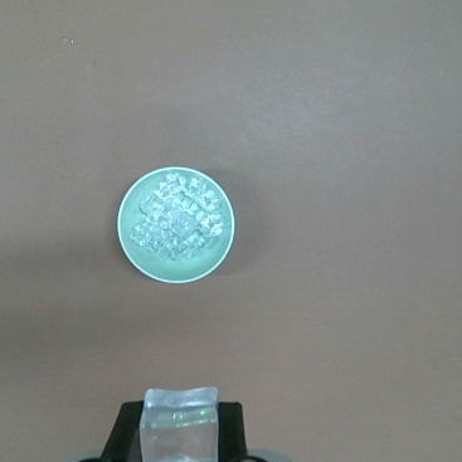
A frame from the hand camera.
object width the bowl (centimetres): 13.7
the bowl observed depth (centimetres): 57.7
